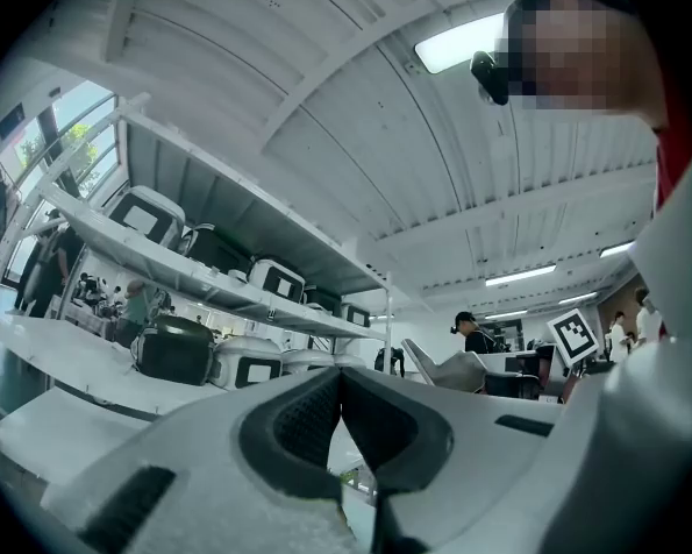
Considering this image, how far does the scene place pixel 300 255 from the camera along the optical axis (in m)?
1.146

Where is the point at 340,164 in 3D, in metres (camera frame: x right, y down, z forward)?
(-0.051, -1.120, 1.571)

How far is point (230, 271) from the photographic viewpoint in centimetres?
52.8

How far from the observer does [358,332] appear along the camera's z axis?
3.346 feet

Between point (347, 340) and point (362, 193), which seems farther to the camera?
point (362, 193)

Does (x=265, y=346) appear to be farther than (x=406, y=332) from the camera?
No

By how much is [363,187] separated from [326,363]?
5.717 ft

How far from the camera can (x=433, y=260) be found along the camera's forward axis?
2.869m

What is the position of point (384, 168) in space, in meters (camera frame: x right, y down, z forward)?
(0.385, -1.078, 1.560)

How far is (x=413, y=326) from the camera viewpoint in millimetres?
4839

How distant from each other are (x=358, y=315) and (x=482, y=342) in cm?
97.5

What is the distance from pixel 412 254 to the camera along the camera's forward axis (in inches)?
110.79

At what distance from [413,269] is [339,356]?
2576 millimetres

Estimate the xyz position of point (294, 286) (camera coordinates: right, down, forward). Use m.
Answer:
(-0.277, 0.053, 0.920)

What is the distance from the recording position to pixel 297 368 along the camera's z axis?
86.4 centimetres

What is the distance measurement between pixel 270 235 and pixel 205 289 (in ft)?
1.569

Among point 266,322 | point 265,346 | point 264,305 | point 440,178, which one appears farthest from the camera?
point 440,178

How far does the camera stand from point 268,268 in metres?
0.800

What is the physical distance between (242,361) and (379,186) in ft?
6.349

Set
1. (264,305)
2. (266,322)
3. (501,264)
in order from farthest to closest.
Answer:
(501,264) → (266,322) → (264,305)

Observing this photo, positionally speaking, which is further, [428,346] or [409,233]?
[428,346]

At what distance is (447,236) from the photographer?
7.568 feet

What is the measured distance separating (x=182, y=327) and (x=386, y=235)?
2.464 meters
